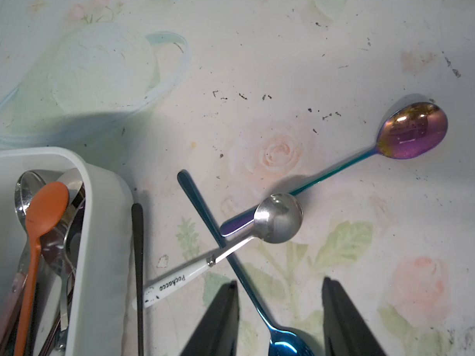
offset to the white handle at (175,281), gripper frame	Left: 8.9 centimetres / down: 12.5 centimetres / forward: 9.7 centimetres
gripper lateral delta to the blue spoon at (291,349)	Right: 1.4 centimetres
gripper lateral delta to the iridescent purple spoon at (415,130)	Right: 11.7 centimetres
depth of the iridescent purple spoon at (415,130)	21.7 centimetres
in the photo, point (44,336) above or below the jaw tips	Below
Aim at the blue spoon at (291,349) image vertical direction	Down
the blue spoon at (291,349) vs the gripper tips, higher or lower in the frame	Lower
